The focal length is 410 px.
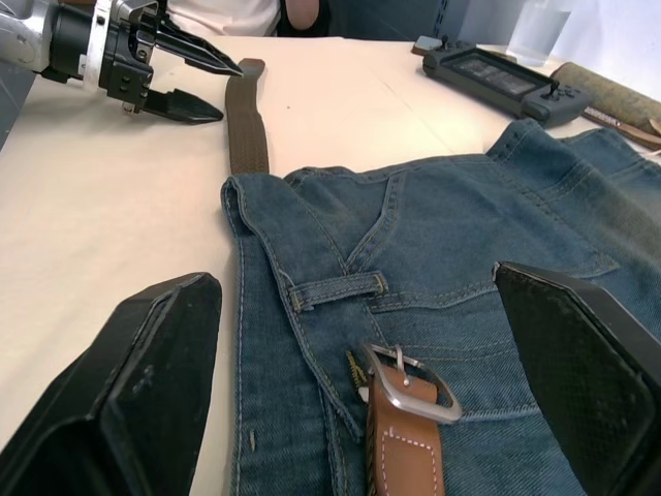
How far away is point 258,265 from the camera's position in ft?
0.738

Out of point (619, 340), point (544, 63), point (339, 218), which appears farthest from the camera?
point (544, 63)

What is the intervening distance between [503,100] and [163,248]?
0.400 m

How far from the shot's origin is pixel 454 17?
2.617 feet

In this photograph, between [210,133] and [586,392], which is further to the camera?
[210,133]

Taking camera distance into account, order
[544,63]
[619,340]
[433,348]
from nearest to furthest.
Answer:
[619,340]
[433,348]
[544,63]

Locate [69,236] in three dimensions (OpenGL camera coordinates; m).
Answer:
(-0.153, 0.004, -0.236)

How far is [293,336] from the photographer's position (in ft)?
0.657

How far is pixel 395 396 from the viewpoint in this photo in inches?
6.34

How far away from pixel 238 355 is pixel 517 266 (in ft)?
0.441

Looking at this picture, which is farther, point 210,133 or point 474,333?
point 210,133

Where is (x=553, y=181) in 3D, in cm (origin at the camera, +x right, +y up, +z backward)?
(19.3, 5.3, -34.3)

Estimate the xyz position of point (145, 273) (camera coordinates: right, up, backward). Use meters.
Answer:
(-0.102, -0.017, -0.224)

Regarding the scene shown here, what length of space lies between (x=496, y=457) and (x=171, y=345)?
15.4cm

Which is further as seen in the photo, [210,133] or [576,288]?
[210,133]

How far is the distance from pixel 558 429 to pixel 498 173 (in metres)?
0.299

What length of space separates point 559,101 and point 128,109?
1.463 ft

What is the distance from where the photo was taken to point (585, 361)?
0.067m

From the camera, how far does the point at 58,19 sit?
279 millimetres

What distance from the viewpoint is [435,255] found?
255 millimetres

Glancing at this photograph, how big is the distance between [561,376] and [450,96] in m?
0.449

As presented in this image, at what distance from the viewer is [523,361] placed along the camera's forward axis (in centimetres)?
8.7

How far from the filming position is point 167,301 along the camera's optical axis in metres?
0.074
